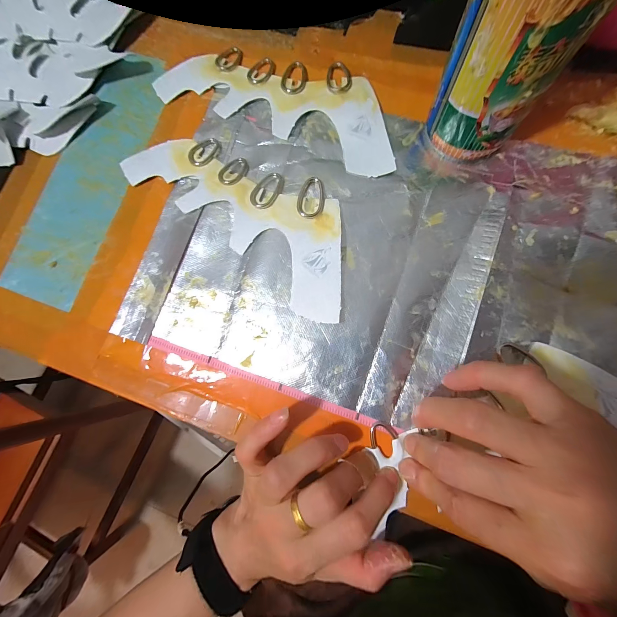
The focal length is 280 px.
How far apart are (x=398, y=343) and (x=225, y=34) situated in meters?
0.317

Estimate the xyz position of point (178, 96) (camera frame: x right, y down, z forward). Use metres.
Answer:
(-0.116, -0.189, 0.248)

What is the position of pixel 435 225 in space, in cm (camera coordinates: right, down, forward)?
(9.7, -6.4, 21.4)

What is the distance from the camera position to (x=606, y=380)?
0.587ft

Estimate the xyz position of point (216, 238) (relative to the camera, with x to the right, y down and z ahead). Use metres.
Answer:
(-0.073, -0.056, 0.222)

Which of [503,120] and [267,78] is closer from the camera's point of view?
[503,120]

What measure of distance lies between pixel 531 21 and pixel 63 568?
1.084 m

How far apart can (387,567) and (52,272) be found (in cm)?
32.3

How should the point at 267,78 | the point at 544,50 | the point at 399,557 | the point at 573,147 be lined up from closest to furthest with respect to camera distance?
1. the point at 544,50
2. the point at 399,557
3. the point at 573,147
4. the point at 267,78

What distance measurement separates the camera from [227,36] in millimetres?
257

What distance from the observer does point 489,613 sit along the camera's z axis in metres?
0.231

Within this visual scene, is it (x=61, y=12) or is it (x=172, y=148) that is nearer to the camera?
(x=172, y=148)

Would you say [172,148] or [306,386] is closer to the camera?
[306,386]

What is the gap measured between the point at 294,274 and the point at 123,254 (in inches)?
5.65

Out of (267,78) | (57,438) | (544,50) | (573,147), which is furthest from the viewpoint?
(57,438)

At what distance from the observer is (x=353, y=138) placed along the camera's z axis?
224 millimetres

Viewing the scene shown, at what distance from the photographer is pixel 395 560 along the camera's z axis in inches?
6.55

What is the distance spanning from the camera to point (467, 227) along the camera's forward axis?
213 millimetres

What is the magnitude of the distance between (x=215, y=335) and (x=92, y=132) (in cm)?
22.3

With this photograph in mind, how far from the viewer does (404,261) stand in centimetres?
21.2

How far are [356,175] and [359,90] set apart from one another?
0.246ft

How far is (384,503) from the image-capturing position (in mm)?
167

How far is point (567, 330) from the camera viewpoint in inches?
7.65
